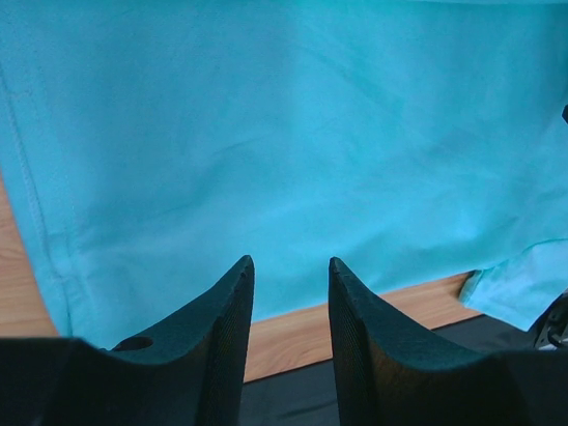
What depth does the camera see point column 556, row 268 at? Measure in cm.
44
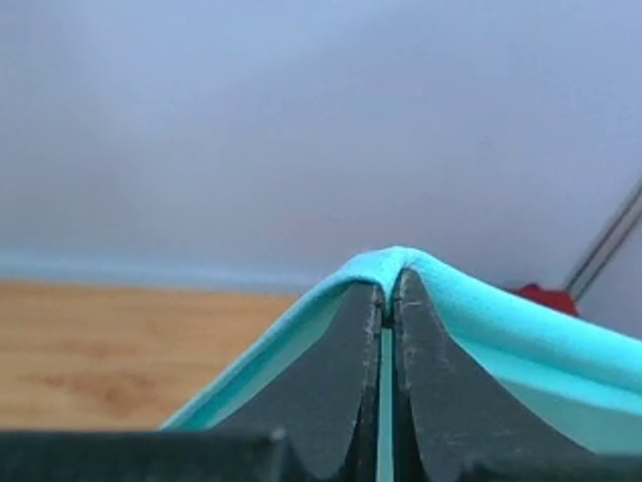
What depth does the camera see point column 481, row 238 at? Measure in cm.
111
